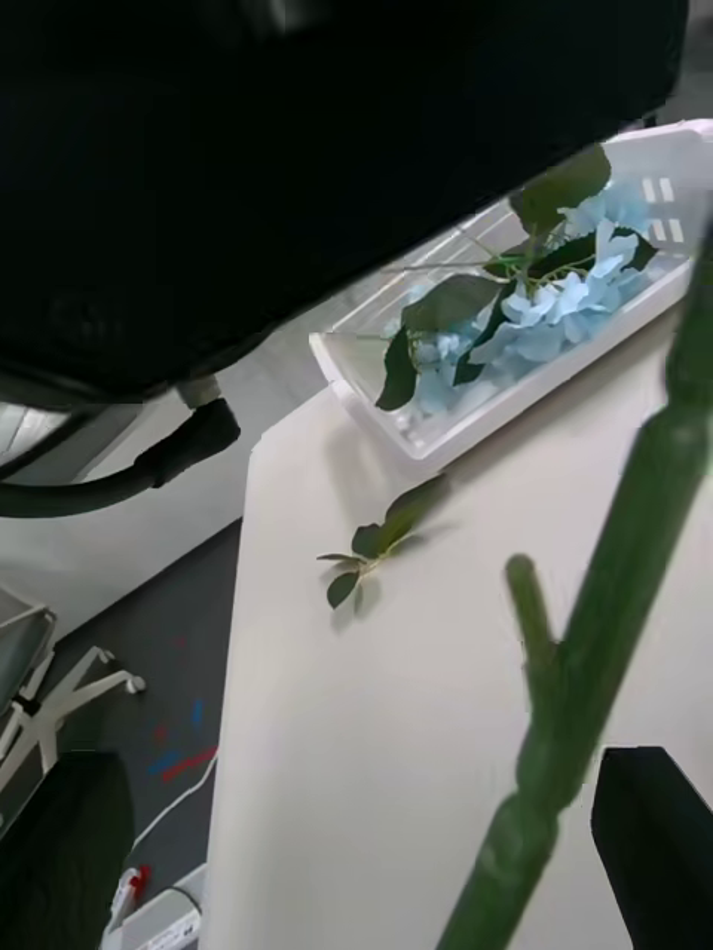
Could you tell me how long the large dark leaf seen at (452, 302) is in the real world in mm? No need to be exact.
Around 90 mm.
From the camera, how far is the broad leaf seen at (401, 377) in mm? No need to be exact.
Around 595 mm.
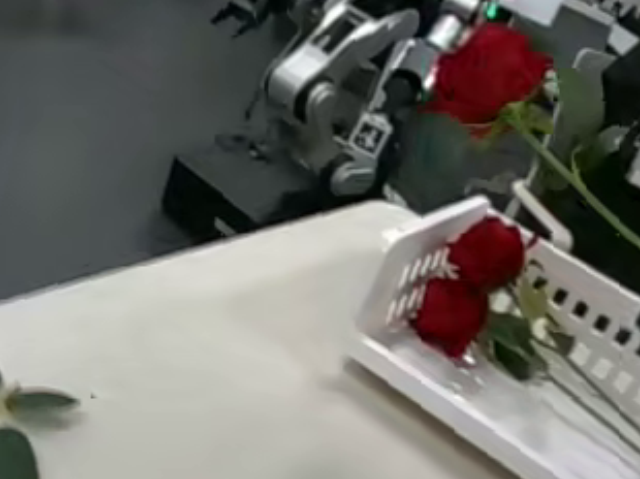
From the camera, how far is the red flower seen at (488, 254) in mm? No need to be exact.
Around 762 mm.
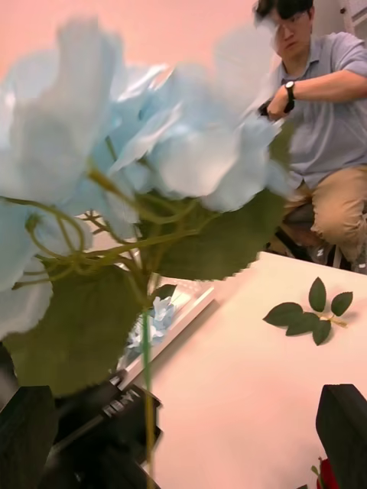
From the camera, how far is the broad leaf seen at (339, 304) in mm? No need to be exact.
Around 469 mm.
